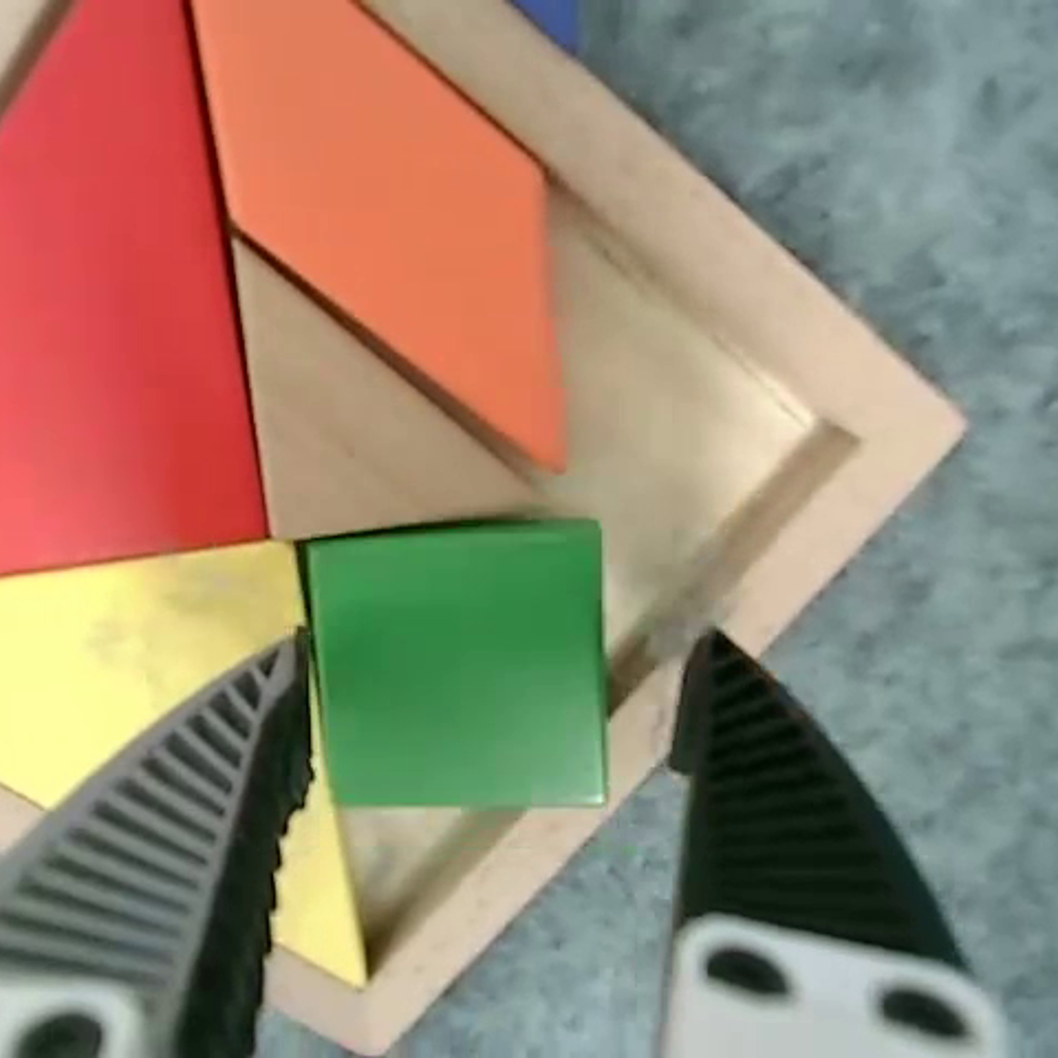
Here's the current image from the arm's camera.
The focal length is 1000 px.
Which one is less deep in the scene, the yellow triangle seen at (x=51, y=662) or the orange parallelogram seen at (x=382, y=223)?
1: the orange parallelogram
2: the yellow triangle
1: the orange parallelogram

camera to the green square seen at (x=459, y=662) distance pls
1: 23 mm
2: 67 mm
3: 39 mm
4: 115 mm
4: 115 mm

Edge to edge, how wide is the green square seen at (x=459, y=662)?
1: 33 mm
2: 10 mm
3: 18 mm
4: 61 mm
1: 33 mm

Work out how far the red triangle seen at (x=29, y=373) is from the camera's viewpoint.
1: 23 mm
2: 50 mm
3: 107 mm
3: 107 mm

How far away from the viewer does the wooden tray seen at (x=834, y=430) sit?
1: 218 mm
2: 119 mm
2: 119 mm

